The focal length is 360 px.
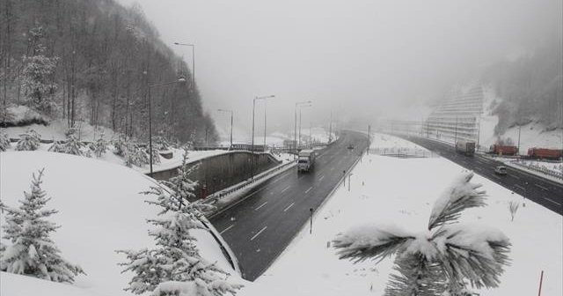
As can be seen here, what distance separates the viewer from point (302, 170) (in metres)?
61.9

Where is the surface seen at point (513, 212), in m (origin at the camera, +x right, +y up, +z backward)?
(24.14, -6.73, -37.56)

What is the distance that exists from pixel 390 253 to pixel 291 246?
29.3 m

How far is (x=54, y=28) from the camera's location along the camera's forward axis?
73.5 m

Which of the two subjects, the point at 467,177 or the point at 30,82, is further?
the point at 30,82

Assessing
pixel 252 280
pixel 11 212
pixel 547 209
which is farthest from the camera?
pixel 547 209

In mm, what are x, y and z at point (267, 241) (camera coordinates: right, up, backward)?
(-1175, -8071, -31078)

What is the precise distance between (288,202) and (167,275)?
3730 centimetres

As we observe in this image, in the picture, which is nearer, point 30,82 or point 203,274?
point 203,274

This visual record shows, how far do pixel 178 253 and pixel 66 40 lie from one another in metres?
79.6

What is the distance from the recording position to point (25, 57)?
55.6 metres

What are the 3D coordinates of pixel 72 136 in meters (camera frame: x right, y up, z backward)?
(-16.82, 0.89, -29.05)

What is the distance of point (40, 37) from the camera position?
63250 mm

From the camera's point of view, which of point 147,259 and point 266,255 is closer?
point 147,259

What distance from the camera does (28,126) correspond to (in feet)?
176

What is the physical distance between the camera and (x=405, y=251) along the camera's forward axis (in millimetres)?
1754

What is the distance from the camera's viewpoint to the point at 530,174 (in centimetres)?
6469

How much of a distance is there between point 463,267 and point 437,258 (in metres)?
0.12

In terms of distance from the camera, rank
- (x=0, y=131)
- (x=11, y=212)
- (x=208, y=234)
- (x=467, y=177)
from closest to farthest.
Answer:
(x=467, y=177), (x=11, y=212), (x=208, y=234), (x=0, y=131)

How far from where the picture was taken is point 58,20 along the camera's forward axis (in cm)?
7569

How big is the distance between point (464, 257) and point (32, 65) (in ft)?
215

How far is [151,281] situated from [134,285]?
0.31 meters

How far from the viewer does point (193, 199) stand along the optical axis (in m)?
40.8
